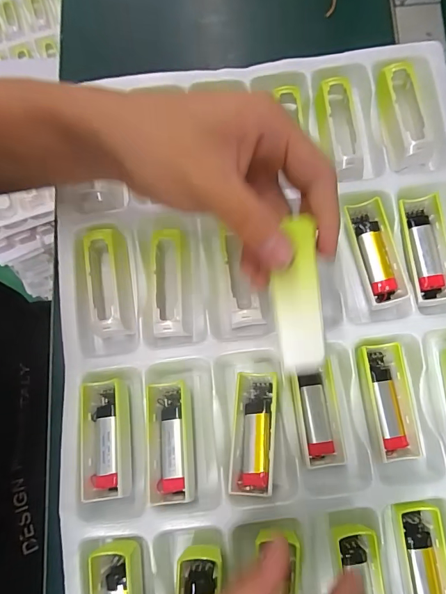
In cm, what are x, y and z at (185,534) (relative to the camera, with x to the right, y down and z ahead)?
(-2.6, 16.4, 25.2)

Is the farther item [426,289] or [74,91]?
[426,289]

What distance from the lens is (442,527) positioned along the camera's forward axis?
0.735ft

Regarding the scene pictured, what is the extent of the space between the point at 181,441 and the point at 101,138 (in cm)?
18.6

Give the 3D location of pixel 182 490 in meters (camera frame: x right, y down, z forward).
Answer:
(-0.027, 0.128, 0.244)

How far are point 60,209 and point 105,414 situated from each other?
162mm

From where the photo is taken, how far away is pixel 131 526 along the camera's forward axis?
0.241m

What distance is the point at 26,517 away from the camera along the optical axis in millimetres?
301

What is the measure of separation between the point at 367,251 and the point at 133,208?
0.181 meters

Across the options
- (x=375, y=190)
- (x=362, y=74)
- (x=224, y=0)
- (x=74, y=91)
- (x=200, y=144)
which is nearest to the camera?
(x=200, y=144)

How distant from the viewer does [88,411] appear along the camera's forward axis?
27.5cm

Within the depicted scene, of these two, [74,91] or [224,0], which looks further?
[224,0]

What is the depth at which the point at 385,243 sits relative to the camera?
286 millimetres

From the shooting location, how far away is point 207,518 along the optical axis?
235 millimetres

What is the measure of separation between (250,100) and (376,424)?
208 millimetres

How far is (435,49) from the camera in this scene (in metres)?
0.324

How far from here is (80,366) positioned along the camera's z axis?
0.950ft

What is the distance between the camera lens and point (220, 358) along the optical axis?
27.9 centimetres

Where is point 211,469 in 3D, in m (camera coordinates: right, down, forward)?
(-0.008, 0.122, 0.261)

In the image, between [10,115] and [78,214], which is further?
[78,214]

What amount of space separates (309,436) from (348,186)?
0.189m

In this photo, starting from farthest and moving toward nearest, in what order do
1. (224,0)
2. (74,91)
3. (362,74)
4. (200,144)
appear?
(224,0), (362,74), (74,91), (200,144)

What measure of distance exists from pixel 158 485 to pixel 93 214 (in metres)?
0.207
